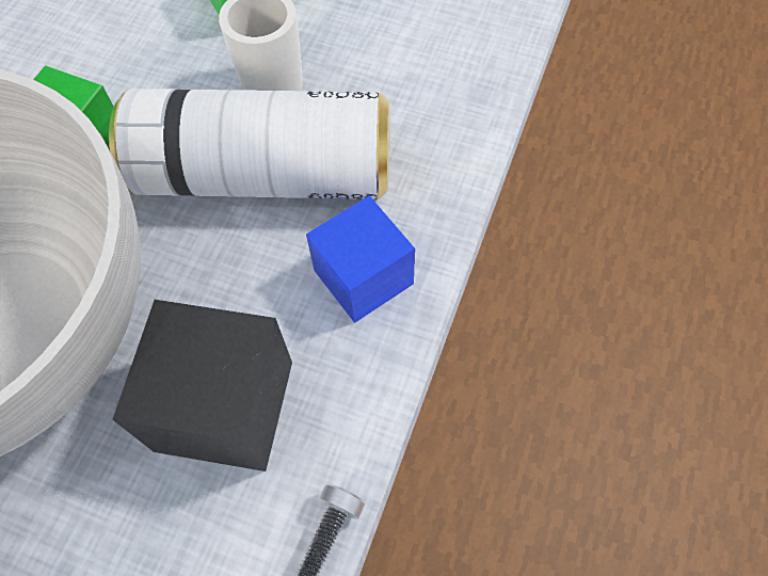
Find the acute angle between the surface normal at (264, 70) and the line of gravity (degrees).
87°

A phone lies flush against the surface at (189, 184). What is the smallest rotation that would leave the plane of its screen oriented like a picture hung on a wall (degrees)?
3°

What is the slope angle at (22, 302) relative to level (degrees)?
0°

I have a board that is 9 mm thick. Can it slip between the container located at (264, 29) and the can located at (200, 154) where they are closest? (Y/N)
Y

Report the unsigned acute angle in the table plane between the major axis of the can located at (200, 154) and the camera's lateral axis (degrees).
2°

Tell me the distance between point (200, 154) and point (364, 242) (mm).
91 mm

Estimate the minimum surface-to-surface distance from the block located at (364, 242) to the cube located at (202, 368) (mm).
35 mm

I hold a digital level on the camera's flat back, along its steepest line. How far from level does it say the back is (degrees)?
27°

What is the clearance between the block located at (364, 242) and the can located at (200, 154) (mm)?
9 mm

